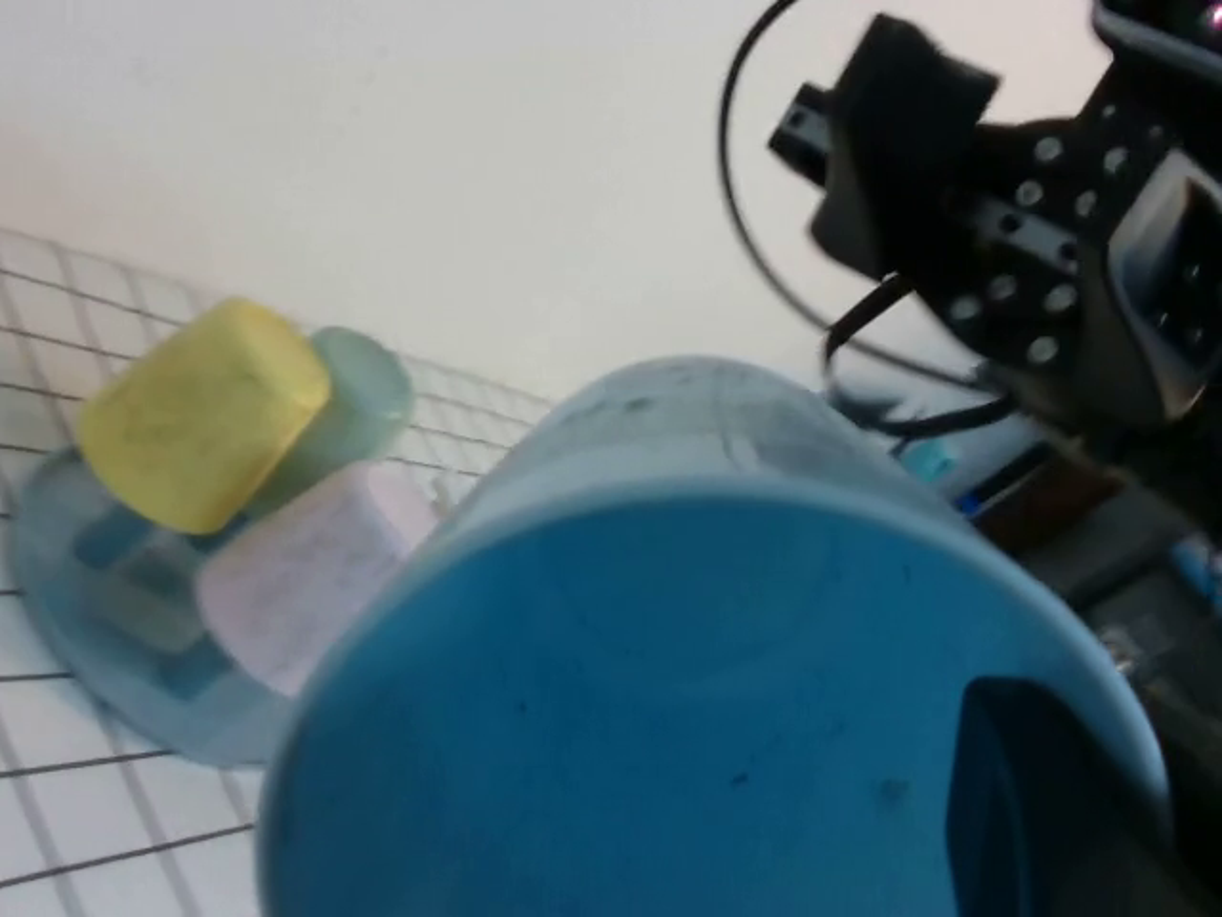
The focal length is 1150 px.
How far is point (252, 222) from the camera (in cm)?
69.1
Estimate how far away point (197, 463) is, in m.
0.455
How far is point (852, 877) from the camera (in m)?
0.159
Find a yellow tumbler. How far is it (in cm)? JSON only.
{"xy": [188, 430], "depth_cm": 44.9}
